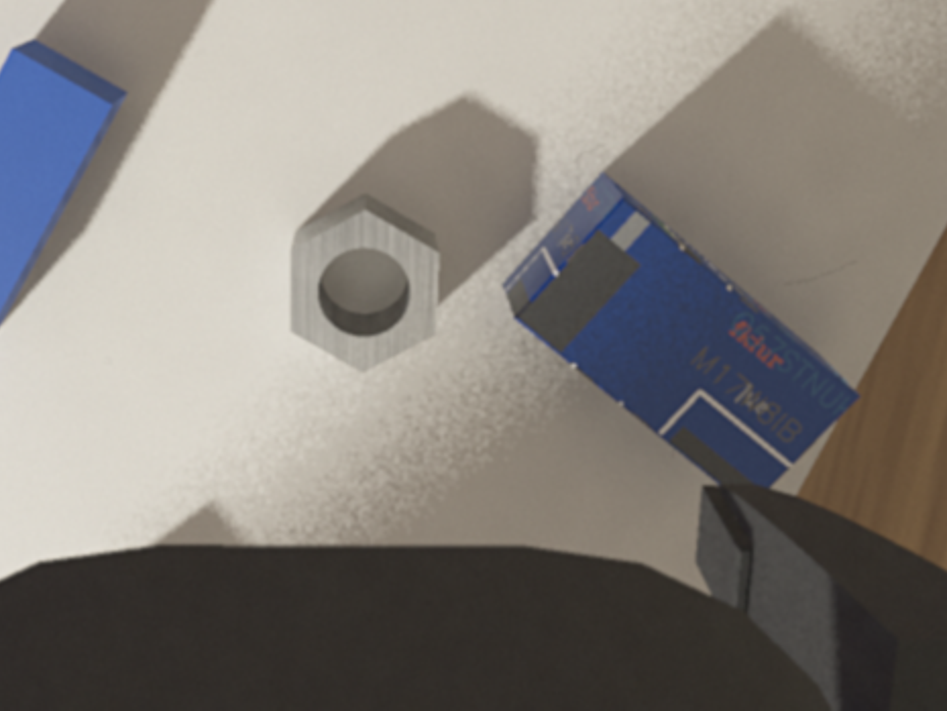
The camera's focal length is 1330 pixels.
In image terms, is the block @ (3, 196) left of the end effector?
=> yes
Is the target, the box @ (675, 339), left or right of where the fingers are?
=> right
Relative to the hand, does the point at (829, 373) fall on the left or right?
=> right
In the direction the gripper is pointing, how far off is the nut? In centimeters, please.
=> around 18.9 cm
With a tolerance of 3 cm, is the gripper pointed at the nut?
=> no
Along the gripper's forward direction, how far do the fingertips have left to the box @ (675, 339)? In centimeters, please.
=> around 16.9 cm
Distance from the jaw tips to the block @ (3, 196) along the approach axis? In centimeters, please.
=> around 18.3 cm
